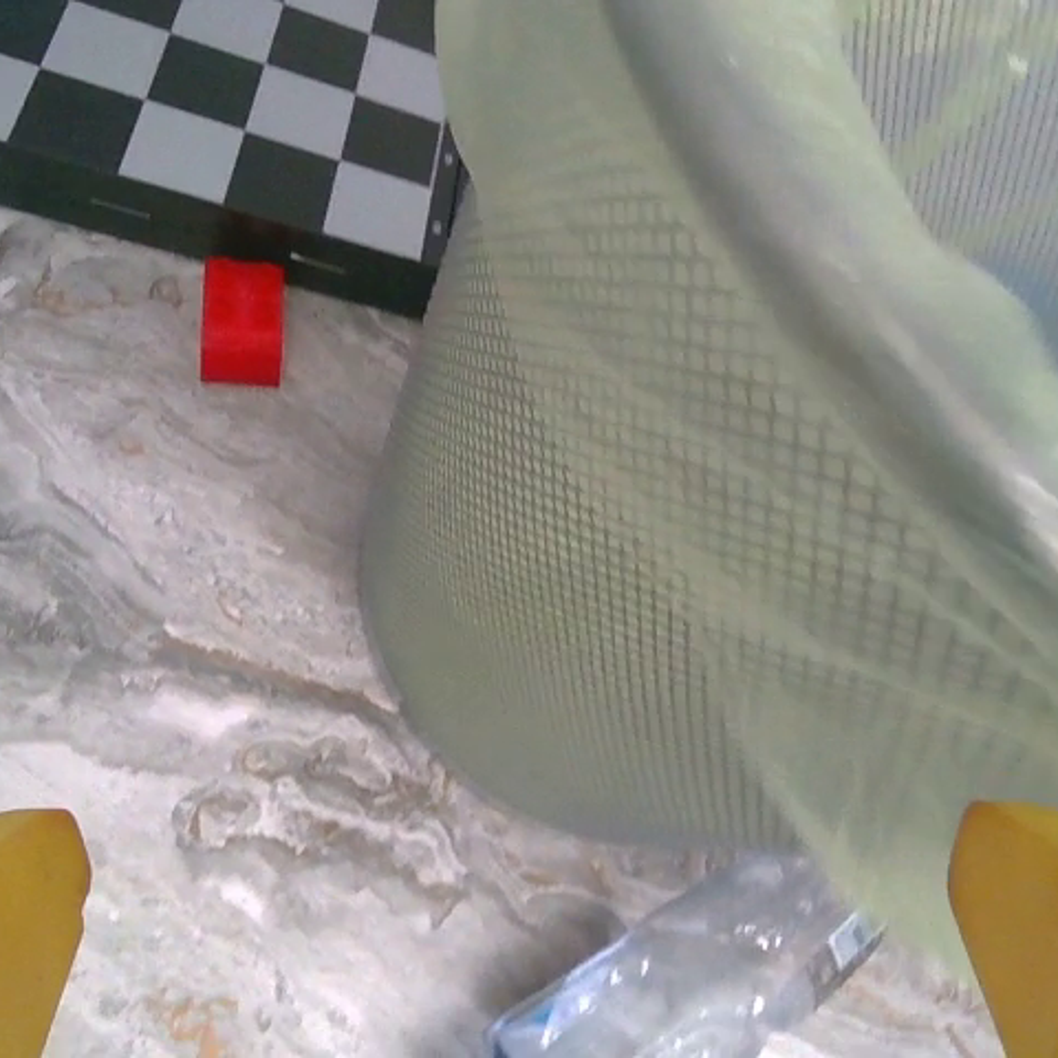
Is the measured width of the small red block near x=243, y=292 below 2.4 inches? yes
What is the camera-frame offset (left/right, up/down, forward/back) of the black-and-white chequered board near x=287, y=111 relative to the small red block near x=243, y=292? 0.6 inches to the right / 3.2 inches up / 0.5 inches forward
